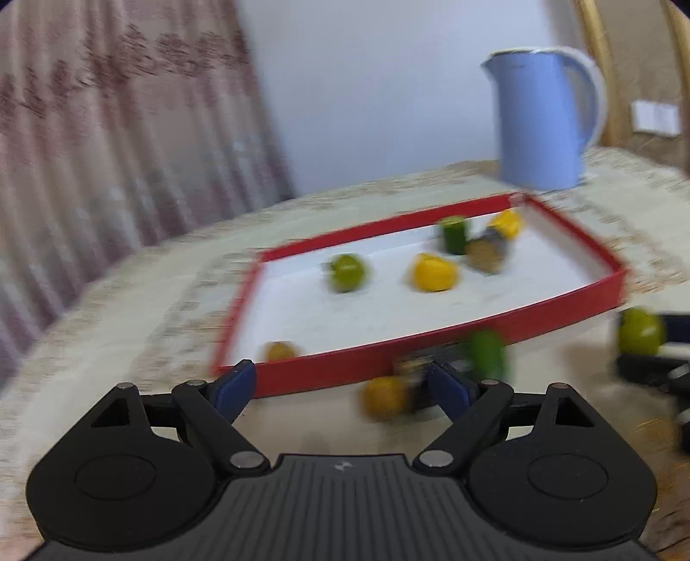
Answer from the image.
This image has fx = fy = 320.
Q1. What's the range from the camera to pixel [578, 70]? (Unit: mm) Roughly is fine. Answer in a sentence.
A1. Along the camera's viewing axis, pixel [578, 70] is 302 mm out.

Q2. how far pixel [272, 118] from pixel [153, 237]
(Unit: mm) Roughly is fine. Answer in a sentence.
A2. Between pixel [272, 118] and pixel [153, 237], the distance is 721 mm.

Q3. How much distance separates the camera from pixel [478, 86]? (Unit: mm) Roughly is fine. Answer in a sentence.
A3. Relative to the camera, pixel [478, 86] sits at a depth of 945 mm.

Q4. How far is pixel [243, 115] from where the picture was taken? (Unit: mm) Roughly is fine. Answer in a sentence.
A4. Along the camera's viewing axis, pixel [243, 115] is 1171 mm out.

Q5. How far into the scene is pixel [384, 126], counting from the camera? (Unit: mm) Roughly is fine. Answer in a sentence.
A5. The depth of pixel [384, 126] is 1134 mm.

